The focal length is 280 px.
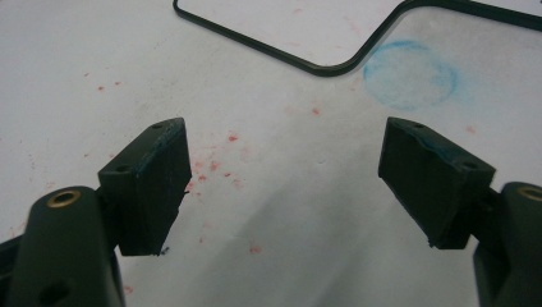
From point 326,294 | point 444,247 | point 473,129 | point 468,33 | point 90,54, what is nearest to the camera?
point 444,247

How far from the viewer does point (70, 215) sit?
0.217 ft

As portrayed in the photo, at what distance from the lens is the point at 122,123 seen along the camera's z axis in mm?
167

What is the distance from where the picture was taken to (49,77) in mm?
205

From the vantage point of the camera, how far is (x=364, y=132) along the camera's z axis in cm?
13.3

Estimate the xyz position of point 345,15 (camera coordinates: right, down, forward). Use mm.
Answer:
(46, -85, 171)

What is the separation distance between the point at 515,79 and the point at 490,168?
0.096 meters

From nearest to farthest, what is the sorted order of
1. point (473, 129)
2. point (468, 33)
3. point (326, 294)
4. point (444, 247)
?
1. point (444, 247)
2. point (326, 294)
3. point (473, 129)
4. point (468, 33)

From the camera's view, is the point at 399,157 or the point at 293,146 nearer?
the point at 399,157

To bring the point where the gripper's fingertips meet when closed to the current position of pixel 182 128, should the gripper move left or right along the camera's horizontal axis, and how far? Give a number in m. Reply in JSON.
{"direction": "left", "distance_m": 0.038}

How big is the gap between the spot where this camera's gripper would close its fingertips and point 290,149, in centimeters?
2.9

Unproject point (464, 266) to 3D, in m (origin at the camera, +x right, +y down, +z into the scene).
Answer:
(0.070, 0.041, 0.099)

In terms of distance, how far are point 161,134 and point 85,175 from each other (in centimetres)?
9.2

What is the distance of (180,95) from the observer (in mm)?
169

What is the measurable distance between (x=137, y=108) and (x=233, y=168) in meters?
0.081

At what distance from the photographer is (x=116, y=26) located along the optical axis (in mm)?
222

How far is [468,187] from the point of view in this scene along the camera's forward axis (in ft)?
0.227

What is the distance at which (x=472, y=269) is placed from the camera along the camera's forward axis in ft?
0.323

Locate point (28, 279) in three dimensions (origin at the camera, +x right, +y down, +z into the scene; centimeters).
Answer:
(-4.5, 2.3, 5.1)

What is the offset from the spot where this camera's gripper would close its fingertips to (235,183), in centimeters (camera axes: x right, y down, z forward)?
(-2.2, 1.9, 2.5)

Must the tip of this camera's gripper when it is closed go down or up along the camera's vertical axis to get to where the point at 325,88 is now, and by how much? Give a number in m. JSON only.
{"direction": "up", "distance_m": 0.030}

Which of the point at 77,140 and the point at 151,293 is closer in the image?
the point at 151,293

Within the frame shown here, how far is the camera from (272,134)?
14.2 centimetres

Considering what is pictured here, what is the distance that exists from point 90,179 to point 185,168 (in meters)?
0.080

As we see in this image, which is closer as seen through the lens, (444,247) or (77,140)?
(444,247)

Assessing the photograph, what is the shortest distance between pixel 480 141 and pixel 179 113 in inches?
5.97

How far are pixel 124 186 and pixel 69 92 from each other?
0.164 meters
